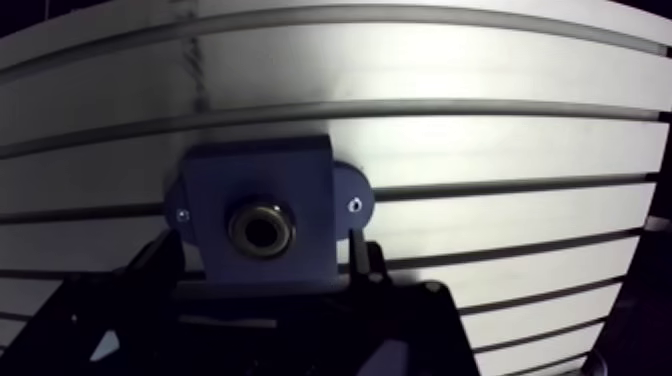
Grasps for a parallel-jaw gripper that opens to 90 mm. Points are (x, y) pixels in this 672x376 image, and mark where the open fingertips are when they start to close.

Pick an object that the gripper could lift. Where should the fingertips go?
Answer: [[186, 211], [347, 204]]

